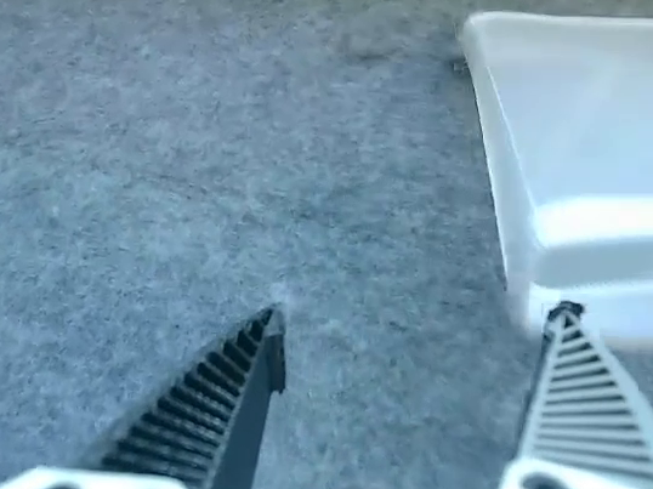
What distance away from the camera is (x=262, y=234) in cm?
24.4

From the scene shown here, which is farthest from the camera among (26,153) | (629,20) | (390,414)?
(629,20)

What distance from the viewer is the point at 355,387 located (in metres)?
0.210

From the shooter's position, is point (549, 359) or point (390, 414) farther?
point (390, 414)

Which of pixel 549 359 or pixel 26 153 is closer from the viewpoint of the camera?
pixel 549 359

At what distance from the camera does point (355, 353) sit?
217 millimetres

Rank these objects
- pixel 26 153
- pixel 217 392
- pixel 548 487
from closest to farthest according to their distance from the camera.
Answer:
1. pixel 548 487
2. pixel 217 392
3. pixel 26 153

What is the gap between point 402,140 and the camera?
0.913 ft

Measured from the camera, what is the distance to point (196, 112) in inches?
11.17

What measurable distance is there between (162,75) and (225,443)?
0.256 m

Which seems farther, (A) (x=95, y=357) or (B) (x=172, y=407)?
(A) (x=95, y=357)

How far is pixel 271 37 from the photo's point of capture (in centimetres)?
32.1

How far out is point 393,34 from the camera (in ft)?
1.067

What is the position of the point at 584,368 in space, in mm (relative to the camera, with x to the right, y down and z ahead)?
(46, 22, 101)

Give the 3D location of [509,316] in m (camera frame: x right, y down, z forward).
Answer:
(0.074, 0.029, 0.228)

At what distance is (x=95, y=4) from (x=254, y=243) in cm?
20.7

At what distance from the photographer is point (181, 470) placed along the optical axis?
0.265ft

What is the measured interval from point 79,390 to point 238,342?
12.0 centimetres

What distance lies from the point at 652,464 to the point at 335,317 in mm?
152

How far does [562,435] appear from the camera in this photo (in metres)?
0.087

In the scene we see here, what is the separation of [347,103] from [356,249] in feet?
0.299

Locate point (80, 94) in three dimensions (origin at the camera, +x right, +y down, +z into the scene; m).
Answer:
(-0.131, -0.080, 0.288)

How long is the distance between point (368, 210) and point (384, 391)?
0.084 m
